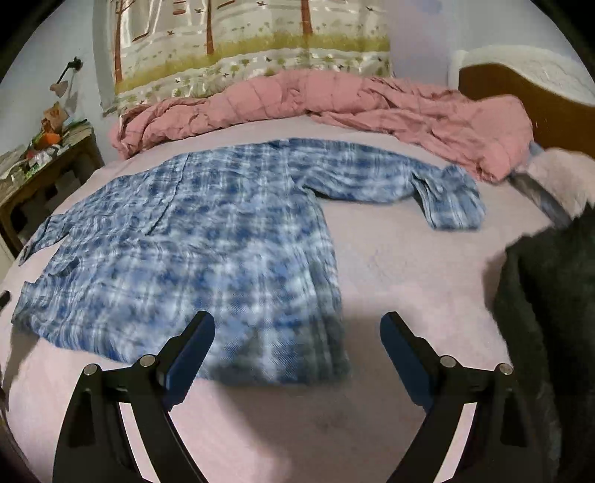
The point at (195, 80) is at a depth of 89.8 centimeters.
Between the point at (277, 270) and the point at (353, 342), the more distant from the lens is the point at (277, 270).
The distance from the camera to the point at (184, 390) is 6.9 centimeters.
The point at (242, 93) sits 76.1 centimeters from the camera.
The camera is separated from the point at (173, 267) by 25.2 centimeters.
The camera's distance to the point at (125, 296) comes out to 20.9 centimeters.
